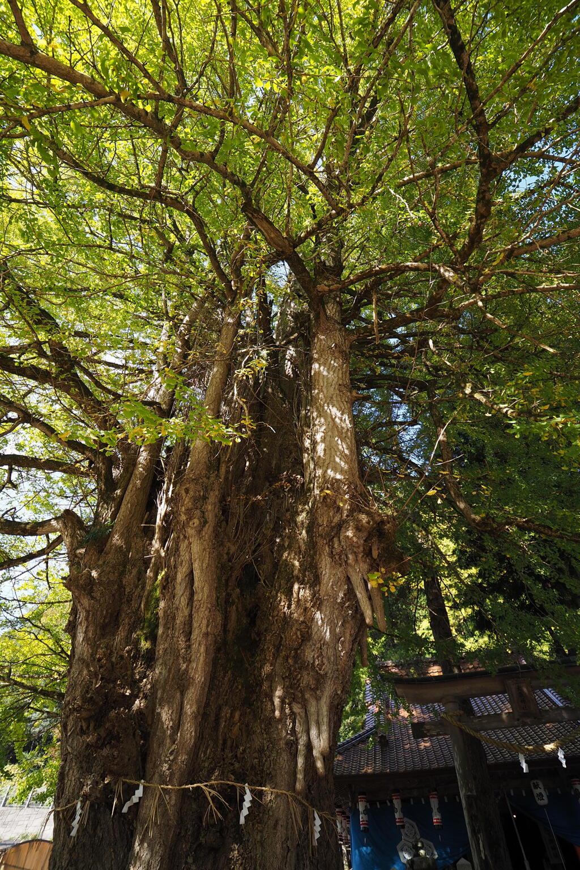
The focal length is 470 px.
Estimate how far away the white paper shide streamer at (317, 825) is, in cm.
301.8
